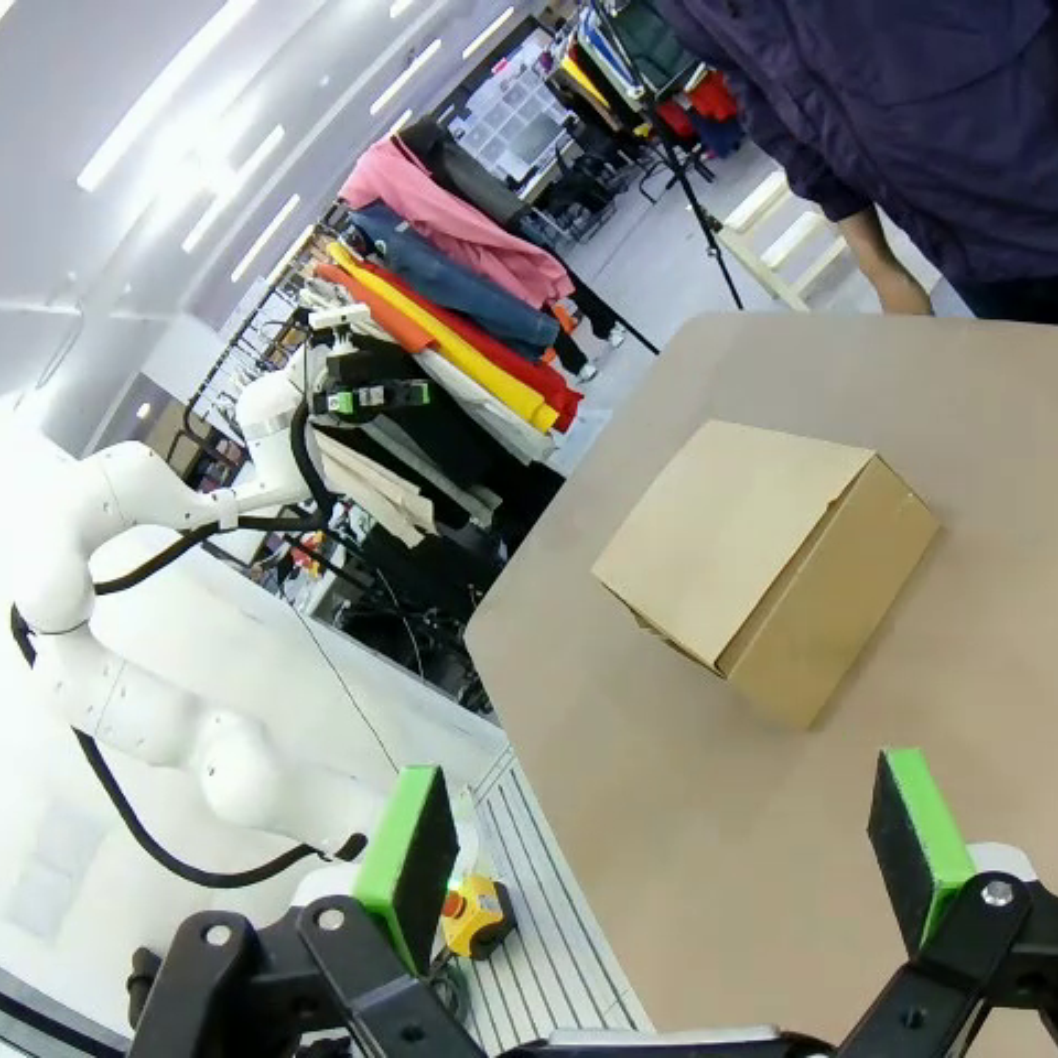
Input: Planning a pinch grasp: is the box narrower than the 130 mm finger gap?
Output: nope
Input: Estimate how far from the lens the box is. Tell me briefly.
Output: That's 533 mm.
